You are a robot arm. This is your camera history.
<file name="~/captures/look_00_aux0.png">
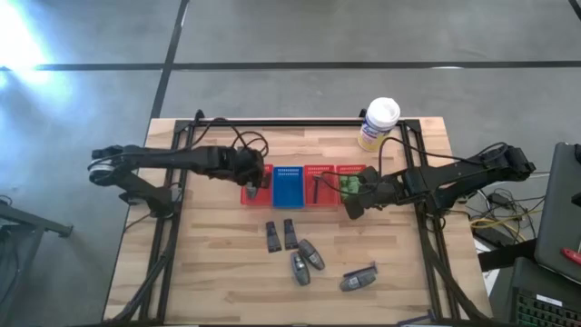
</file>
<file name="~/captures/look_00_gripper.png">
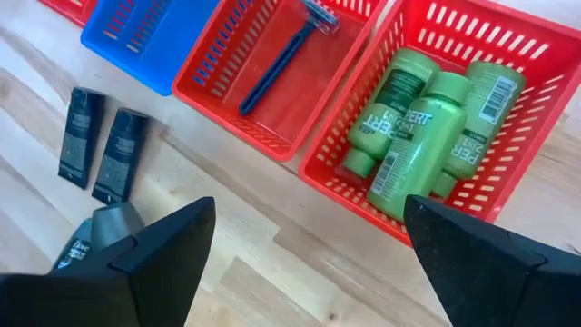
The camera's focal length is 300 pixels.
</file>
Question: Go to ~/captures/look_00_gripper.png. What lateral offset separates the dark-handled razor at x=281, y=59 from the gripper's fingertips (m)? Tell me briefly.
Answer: For the dark-handled razor at x=281, y=59: 0.017 meters to the left.

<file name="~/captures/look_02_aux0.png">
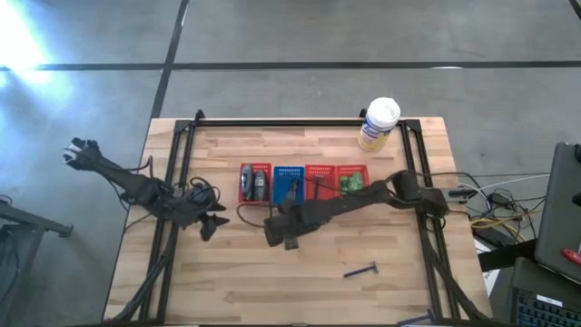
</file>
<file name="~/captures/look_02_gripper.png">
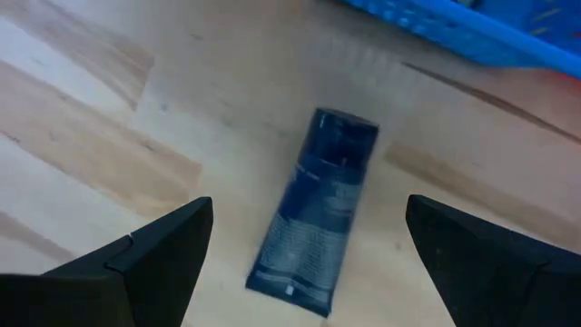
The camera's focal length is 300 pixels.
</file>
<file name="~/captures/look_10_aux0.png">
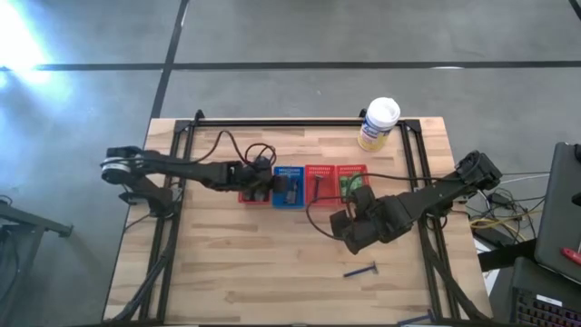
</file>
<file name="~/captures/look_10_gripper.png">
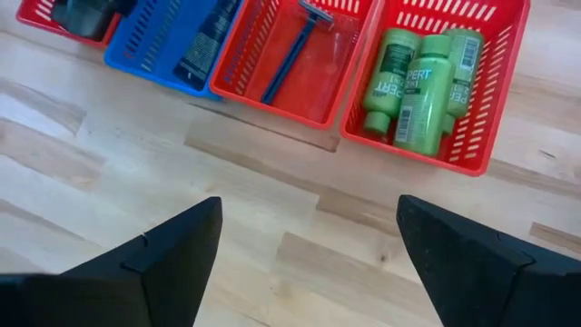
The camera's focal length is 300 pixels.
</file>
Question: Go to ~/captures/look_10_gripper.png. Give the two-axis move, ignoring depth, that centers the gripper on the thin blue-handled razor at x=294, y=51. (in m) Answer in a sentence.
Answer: Correction is 0.005 meters to the left and 0.056 meters up.

